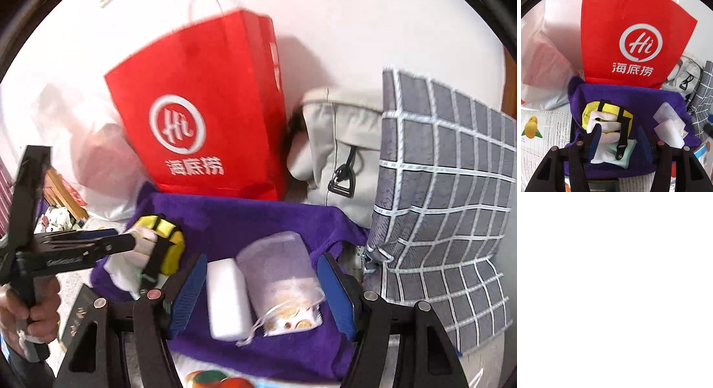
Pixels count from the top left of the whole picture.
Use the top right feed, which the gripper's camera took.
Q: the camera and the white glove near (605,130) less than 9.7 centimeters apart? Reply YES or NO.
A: NO
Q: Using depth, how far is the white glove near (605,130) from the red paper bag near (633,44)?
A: 16.5 centimeters
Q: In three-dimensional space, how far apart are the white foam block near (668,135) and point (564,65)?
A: 28.1 centimeters
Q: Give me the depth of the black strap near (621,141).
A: 15.7 centimeters
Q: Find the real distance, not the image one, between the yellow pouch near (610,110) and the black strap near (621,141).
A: 7.4 centimeters
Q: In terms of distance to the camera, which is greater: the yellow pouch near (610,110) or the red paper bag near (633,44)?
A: the yellow pouch
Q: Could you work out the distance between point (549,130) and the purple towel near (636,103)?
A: 24.4 centimeters
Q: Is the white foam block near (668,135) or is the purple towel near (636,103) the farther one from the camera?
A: the purple towel
